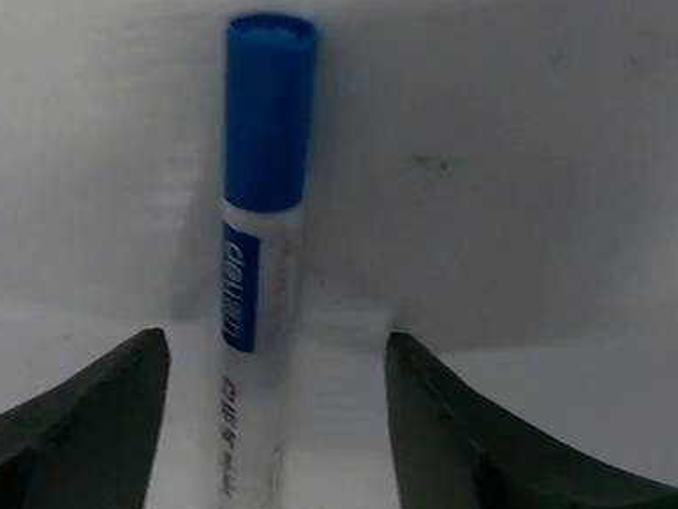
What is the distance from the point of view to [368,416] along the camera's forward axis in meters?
0.161

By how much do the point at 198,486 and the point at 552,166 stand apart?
12.3 cm

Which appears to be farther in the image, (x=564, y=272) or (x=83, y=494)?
(x=564, y=272)

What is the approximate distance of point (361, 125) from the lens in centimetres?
12.3

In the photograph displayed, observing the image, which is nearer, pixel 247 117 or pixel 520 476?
pixel 520 476

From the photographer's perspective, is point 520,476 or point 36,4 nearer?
point 520,476

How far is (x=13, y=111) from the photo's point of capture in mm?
129

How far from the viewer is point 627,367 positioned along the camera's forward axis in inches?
5.74

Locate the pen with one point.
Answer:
[254, 293]

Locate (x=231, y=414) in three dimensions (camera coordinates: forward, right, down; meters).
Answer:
(0.150, -0.024, 0.035)

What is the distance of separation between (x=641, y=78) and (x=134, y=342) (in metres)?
0.102

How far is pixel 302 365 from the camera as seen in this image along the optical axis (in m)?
0.155

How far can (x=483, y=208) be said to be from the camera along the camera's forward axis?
13.0cm

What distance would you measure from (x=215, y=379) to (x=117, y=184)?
0.171 ft

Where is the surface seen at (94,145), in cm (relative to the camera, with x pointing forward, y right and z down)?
(13.1, -4.7, -2.1)

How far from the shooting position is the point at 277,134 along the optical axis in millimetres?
113

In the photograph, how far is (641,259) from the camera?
0.132 meters

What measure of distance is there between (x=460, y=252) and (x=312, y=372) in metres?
0.045
